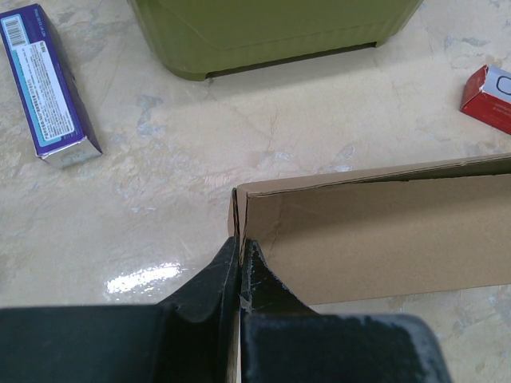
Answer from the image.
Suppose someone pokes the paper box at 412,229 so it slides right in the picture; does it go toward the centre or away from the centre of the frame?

away from the centre

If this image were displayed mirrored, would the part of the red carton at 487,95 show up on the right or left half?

left

